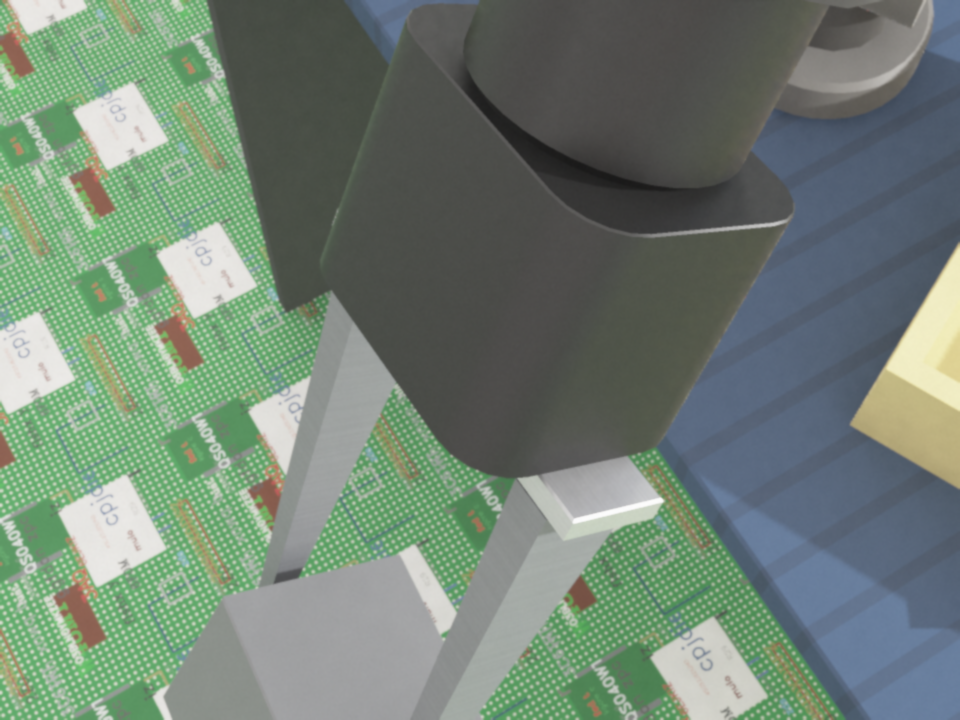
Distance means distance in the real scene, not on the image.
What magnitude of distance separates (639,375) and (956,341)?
597 mm

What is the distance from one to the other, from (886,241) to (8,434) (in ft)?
4.057

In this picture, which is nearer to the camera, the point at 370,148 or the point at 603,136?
the point at 603,136

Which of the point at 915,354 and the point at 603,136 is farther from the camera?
the point at 915,354

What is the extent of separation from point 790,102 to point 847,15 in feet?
0.207

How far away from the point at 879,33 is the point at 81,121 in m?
1.342

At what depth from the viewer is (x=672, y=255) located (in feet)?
0.844

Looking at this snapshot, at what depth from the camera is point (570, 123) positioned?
251 mm

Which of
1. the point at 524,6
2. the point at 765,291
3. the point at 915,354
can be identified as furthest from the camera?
the point at 765,291

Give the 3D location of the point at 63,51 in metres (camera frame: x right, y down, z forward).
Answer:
(-0.565, -0.419, 2.016)

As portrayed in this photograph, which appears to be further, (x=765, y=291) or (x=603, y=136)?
(x=765, y=291)

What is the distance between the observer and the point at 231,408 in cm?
180.4

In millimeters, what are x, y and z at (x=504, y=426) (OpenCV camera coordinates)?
(5, 12, 274)

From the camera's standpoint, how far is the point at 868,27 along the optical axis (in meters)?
0.854

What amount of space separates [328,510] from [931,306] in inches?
18.25

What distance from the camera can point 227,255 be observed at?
1.891 meters

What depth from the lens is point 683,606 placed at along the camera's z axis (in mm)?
1711

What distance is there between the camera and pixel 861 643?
760 mm

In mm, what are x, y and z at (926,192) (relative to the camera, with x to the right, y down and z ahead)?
(262, -98, 871)

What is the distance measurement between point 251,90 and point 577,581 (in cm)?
68.0

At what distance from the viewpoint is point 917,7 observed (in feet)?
2.575

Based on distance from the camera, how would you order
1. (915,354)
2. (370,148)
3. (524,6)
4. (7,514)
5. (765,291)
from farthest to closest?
(7,514) → (765,291) → (915,354) → (370,148) → (524,6)

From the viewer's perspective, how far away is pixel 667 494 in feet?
5.798
